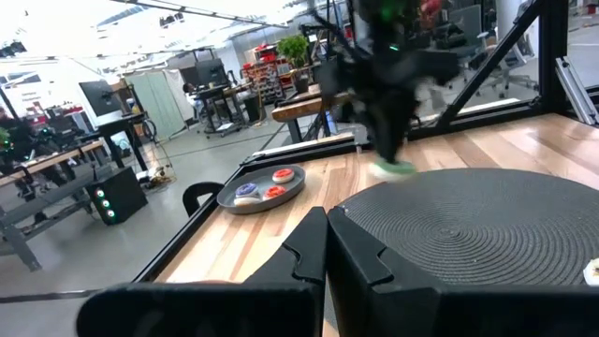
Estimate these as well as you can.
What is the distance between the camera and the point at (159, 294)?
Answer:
About 3.5cm.
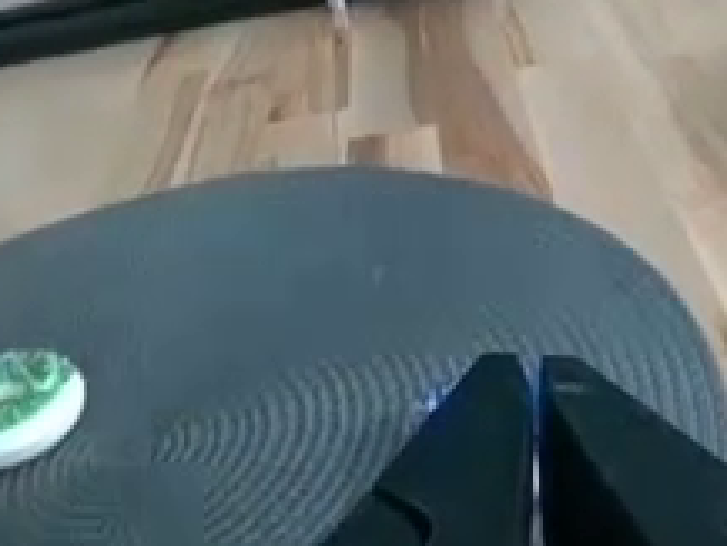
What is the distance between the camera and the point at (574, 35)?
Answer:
About 59.7cm.
